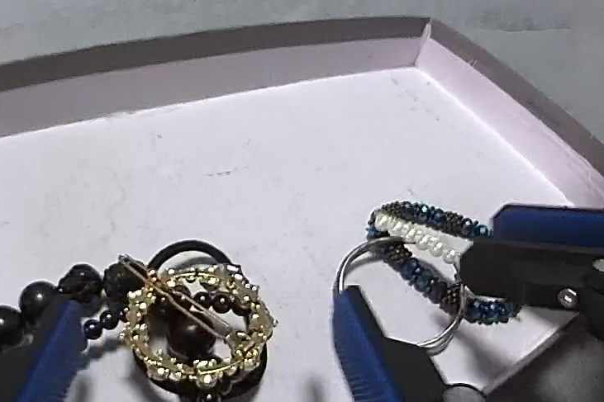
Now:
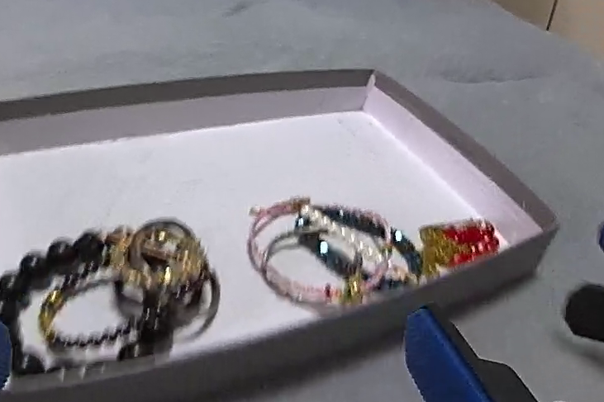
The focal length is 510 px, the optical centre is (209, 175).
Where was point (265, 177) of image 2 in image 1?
[316, 158]
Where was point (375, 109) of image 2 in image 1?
[430, 65]
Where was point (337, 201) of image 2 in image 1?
[412, 193]
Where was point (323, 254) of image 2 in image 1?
[413, 274]
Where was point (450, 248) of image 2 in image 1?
hidden
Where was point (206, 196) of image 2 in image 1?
[243, 189]
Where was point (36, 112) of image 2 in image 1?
[7, 84]
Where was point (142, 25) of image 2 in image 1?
out of view
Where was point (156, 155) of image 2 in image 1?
[170, 133]
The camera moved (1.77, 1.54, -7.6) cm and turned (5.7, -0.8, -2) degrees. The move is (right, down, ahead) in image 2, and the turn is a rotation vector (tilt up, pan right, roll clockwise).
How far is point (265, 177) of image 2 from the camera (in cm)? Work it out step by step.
Same point in image 1: (316, 158)
Lens distortion: small
With the camera's turn undone = (316, 158) rotated by (-5.7, 0.8, 2) degrees = (323, 213)
Shift in x = 323 − 265 = 58 px
Pixels from centre = 323 − 209 = 114 px
Depth = (focal length × move right − pixels from centre × move ahead) ÷ shift = (510 × 1.77 − 114 × (-7.6)) ÷ 58 = (902.7 − (-866.4)) ÷ 58 = 1769.1 ÷ 58 = 30.5 cm
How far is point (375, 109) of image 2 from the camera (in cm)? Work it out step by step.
Same point in image 1: (430, 65)
Lens distortion: too large to triangulate
Estimated depth ≈ 37.2 cm
